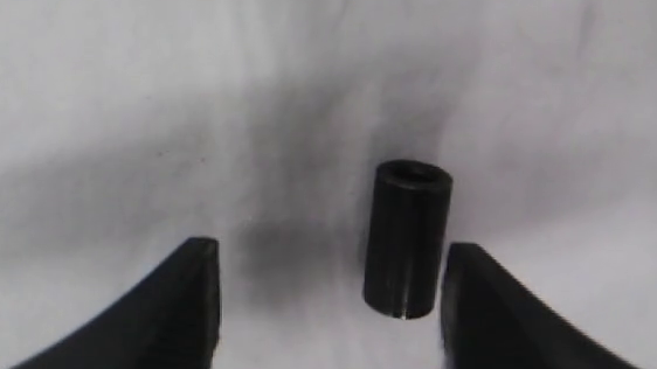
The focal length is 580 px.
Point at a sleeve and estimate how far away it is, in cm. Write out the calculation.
Location: (408, 238)
Edges: (396, 318), (416, 161)
Apparent span = √((416 - 396)² + (318 - 161)²) = 158 px
Physical span ≈ 3.6 cm
Distance = focal length × physical span / apparent span = 580 × 3.6 / 158 = 13.2 cm
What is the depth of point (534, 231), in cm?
15.3
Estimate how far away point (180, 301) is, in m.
0.09
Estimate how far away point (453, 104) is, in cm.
13.6
